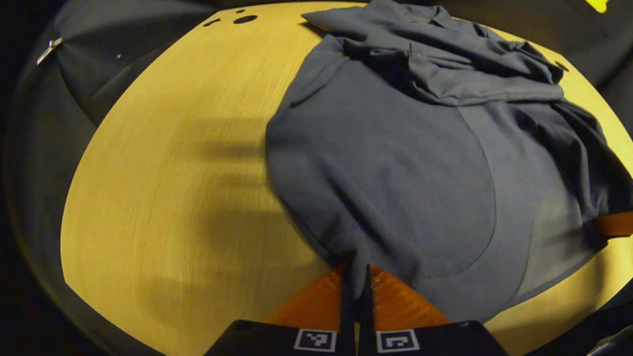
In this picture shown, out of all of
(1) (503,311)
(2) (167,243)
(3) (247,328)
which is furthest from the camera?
(2) (167,243)

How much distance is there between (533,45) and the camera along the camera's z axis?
352 mm

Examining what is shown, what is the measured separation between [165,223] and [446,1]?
0.706 metres

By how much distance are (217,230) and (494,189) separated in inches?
9.74

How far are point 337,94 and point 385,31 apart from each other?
159mm

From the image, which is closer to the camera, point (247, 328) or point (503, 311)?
point (247, 328)

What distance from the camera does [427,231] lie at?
163mm

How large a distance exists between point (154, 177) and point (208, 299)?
14.7 cm

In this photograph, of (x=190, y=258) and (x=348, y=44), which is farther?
(x=348, y=44)

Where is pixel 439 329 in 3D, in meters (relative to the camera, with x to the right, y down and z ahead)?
(0.039, 0.063, 0.059)

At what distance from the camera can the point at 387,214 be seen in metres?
0.171

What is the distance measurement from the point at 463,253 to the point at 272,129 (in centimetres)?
20.9

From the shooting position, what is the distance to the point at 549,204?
15.4 cm

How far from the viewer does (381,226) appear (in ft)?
0.534

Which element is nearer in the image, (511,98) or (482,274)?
(482,274)

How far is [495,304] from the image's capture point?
12.1 cm

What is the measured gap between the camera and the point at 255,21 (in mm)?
389

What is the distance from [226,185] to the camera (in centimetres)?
20.0

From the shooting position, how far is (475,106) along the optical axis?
22.6cm

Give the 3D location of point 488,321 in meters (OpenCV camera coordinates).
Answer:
(0.125, 0.134, 0.116)

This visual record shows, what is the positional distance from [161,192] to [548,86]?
0.521 meters

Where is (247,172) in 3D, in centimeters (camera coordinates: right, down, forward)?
(-6.1, -0.5, 20.5)

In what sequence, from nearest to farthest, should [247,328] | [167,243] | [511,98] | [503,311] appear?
[247,328] → [503,311] → [167,243] → [511,98]
